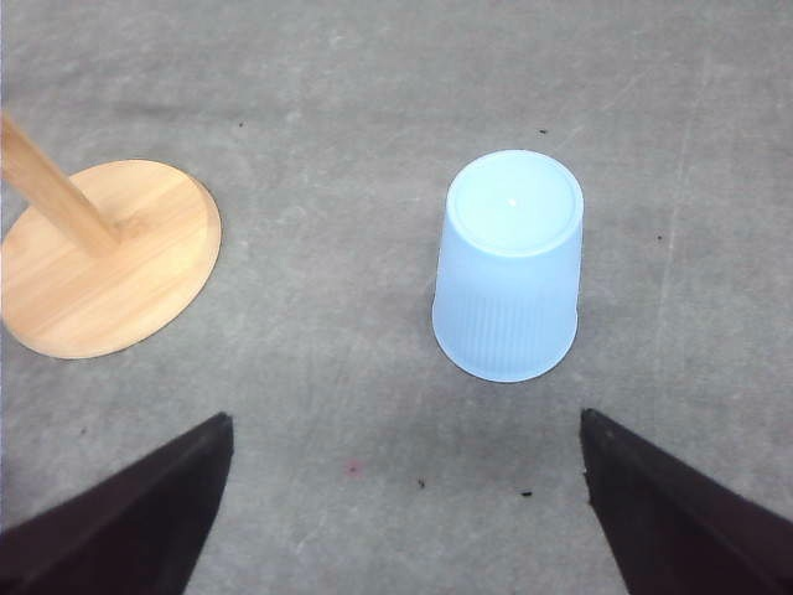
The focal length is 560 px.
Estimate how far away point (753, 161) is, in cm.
36.6
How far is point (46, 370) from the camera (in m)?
0.342
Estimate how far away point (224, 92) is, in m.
0.448
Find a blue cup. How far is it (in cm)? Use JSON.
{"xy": [504, 316], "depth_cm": 25.8}
